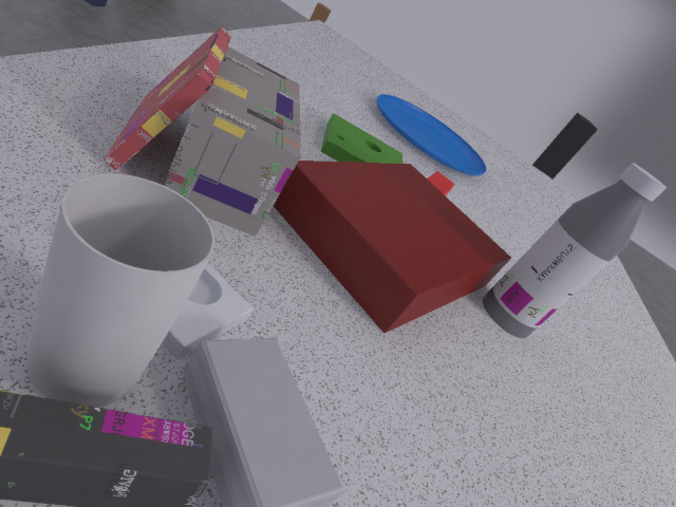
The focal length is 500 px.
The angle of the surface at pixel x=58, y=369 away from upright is 4 deg.
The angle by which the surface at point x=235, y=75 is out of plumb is 90 deg.
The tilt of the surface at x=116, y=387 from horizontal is 86 deg.
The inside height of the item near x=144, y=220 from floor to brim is 77mm.
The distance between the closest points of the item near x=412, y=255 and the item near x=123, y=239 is 157mm.
